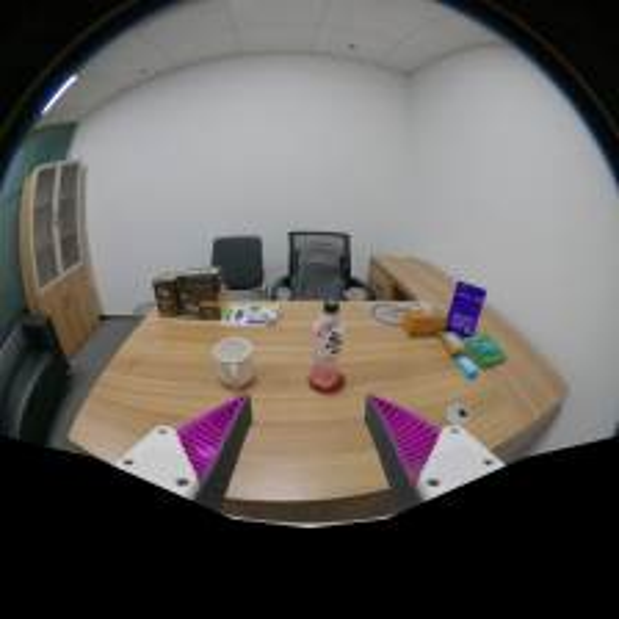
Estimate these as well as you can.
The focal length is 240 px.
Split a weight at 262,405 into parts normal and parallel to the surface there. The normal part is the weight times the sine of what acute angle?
90 deg
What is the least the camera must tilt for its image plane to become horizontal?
63 deg
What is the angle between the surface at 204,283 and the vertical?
3 deg
